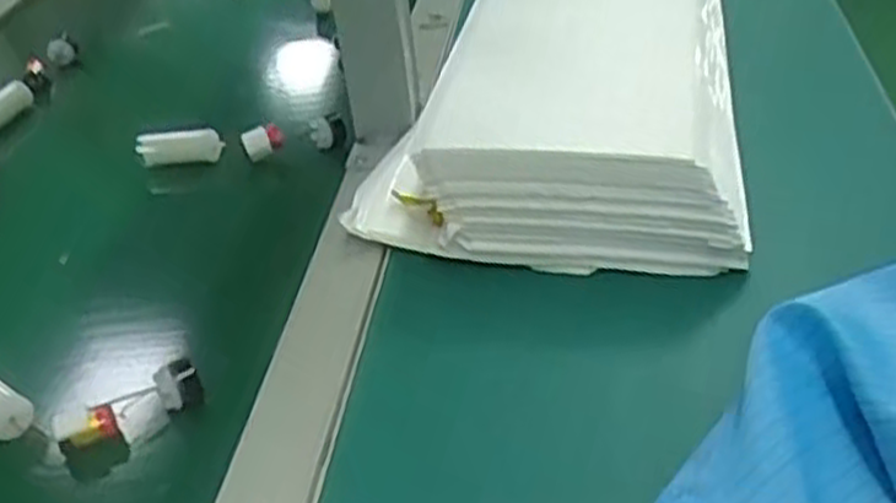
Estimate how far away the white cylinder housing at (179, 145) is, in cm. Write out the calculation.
Edges: (134, 149), (225, 144)
Actual size ≈ 6.2 cm
Size in the image = √((225 − 134)² + (149 − 144)²) = 91 px
Focal length ≈ 940 px
Distance = focal length × actual size / size in the image = 940 × 6.2 / 91 = 64.0 cm
